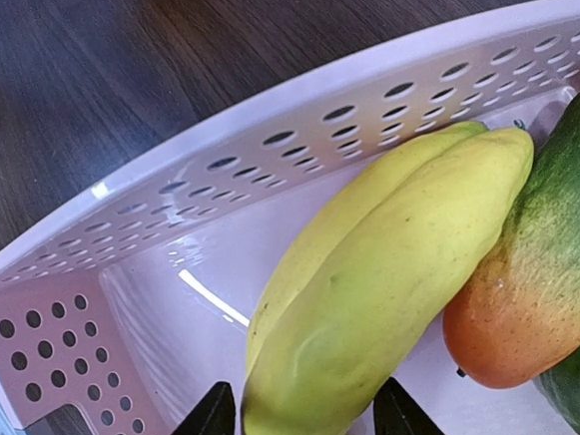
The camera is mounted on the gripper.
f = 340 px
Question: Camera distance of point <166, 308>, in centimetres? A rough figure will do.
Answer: The depth is 16 cm.

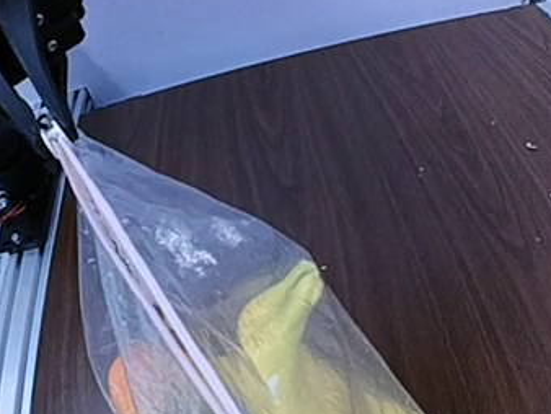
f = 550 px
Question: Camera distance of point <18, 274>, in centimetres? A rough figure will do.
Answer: The depth is 57 cm.

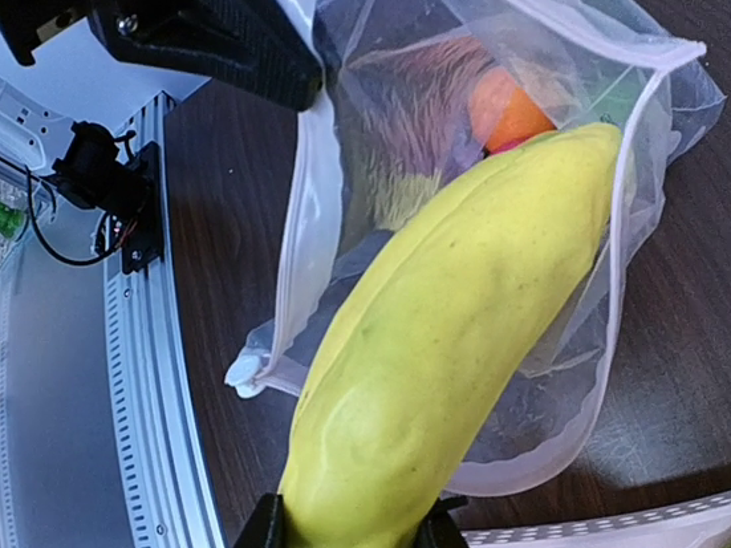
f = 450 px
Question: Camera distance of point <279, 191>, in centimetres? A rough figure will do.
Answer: The depth is 44 cm.

